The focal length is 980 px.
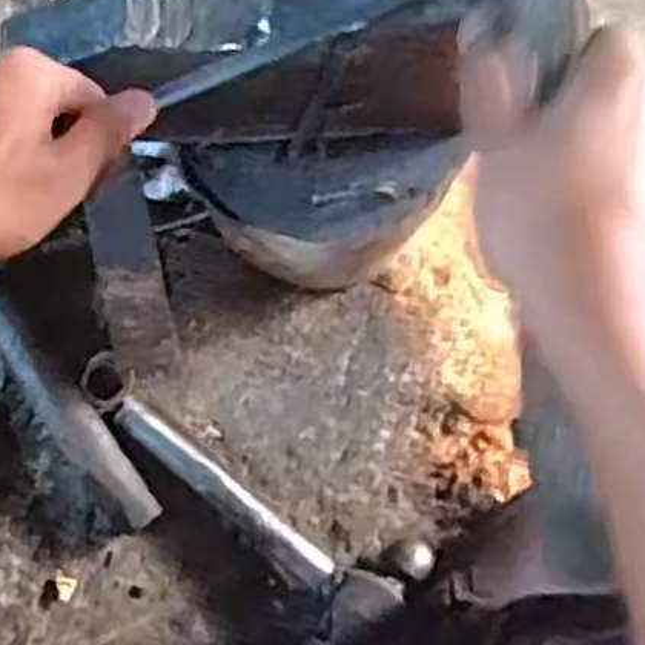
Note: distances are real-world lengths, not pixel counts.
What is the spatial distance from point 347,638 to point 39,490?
0.242 meters

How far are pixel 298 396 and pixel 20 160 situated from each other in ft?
1.447

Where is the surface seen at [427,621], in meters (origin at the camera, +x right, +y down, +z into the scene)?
(0.065, 0.194, 0.661)

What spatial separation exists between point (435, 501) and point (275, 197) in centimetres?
28.9

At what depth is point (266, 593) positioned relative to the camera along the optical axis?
72.6 cm

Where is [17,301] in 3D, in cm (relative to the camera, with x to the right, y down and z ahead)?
(-22.1, -1.5, 69.0)

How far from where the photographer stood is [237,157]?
606 mm

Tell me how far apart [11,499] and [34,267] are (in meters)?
0.171

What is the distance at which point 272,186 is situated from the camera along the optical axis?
610 millimetres

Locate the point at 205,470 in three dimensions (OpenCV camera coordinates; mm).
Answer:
(-86, 107, 709)

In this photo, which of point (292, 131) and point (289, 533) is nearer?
point (292, 131)

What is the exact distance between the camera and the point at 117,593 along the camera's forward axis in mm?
700

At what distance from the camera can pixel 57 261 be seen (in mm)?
692

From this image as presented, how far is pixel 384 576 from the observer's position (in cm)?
70.1

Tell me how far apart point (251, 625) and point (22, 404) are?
0.236 m

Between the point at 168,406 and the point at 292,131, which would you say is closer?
the point at 292,131

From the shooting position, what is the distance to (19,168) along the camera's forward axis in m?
0.344

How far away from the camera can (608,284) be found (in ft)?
1.076

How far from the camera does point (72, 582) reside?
693 mm

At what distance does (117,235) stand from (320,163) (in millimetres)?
132
